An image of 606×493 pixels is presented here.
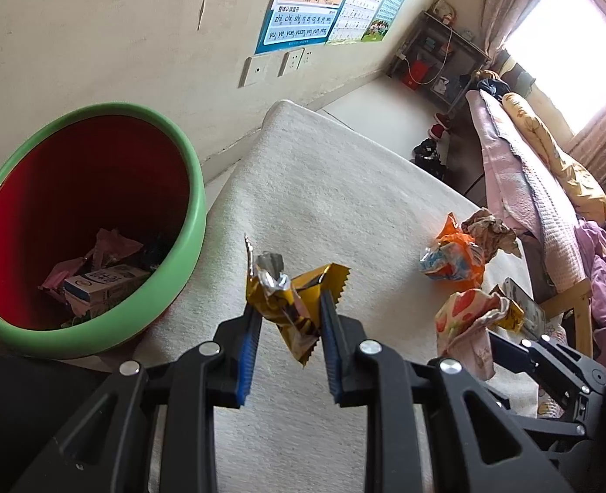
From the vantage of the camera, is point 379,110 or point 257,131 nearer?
point 257,131

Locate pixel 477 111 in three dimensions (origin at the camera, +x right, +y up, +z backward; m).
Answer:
(1.026, 0.754, -1.166)

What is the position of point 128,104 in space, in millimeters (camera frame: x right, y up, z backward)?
(-173, 139, -197)

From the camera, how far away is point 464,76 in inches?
66.80

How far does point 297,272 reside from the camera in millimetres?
221

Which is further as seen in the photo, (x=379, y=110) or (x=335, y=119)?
(x=379, y=110)

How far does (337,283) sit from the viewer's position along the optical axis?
12.6 cm

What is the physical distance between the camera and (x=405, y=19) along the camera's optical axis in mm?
1202

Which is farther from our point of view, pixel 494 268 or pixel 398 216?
pixel 494 268

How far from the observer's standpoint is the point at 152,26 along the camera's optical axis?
24.7cm

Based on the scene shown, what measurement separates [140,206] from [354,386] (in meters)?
0.338

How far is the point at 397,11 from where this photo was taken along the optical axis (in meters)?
0.994

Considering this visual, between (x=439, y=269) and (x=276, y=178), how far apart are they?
18.4 centimetres

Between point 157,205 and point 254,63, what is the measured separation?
0.460 meters

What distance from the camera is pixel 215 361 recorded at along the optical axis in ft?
0.244

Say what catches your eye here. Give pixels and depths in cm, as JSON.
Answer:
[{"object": "yellow foil wrapper", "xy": [289, 297], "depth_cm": 10.1}]

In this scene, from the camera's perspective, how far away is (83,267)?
0.901 feet

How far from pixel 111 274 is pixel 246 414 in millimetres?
230
